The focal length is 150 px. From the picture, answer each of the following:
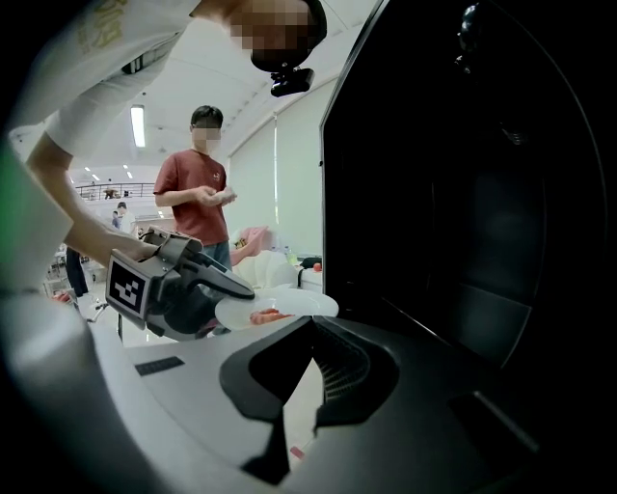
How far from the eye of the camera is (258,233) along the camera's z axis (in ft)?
6.13

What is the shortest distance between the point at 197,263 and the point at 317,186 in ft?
4.73

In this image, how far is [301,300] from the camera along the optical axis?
0.19 metres

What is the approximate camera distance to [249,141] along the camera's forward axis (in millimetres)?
2228

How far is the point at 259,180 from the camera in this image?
2096 mm

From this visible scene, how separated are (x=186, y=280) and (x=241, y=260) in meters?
1.60

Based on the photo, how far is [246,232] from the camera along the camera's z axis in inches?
83.75

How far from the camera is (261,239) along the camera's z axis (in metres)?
1.84

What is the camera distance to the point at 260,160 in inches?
80.09

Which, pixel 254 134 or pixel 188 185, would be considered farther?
pixel 254 134

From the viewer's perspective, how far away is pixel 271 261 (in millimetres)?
1483

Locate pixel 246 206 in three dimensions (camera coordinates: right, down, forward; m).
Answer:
(-1.159, -0.695, 2.428)

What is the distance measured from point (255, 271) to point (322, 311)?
1.55 meters

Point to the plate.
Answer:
[278,310]

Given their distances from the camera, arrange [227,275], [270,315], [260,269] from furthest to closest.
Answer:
[260,269] > [227,275] > [270,315]

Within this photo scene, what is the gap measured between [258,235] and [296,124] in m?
1.50

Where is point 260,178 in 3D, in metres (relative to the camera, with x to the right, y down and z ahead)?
(-0.780, -1.033, 2.070)

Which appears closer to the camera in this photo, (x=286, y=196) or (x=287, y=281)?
(x=287, y=281)
